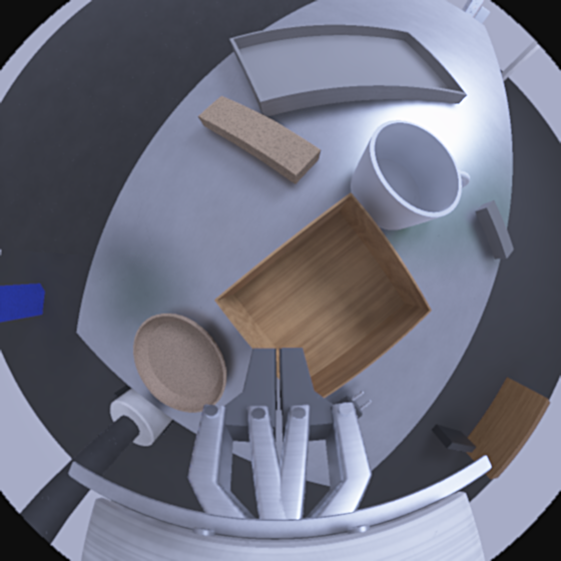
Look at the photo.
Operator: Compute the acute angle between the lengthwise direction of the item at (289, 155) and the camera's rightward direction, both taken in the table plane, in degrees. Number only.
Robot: 40
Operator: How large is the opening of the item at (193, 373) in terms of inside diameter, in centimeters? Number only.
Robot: 12
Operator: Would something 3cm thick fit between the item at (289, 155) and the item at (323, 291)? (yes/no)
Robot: yes
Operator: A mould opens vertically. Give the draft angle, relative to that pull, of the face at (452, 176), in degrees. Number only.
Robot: 1
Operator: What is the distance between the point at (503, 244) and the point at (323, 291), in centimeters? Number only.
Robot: 27
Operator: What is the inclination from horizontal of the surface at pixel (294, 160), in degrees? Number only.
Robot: 0
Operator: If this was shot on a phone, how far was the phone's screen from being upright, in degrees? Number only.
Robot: 86
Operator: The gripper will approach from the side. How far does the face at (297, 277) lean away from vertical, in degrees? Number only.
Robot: 90
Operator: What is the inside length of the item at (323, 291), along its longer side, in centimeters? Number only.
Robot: 14
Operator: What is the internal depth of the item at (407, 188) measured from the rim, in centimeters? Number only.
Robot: 7
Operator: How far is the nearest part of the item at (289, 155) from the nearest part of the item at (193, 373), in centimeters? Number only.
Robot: 18
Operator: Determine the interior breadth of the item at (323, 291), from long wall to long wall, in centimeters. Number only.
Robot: 13
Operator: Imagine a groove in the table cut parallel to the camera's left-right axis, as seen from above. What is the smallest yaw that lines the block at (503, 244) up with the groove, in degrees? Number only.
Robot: 58
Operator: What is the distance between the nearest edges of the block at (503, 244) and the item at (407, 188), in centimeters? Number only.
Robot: 7
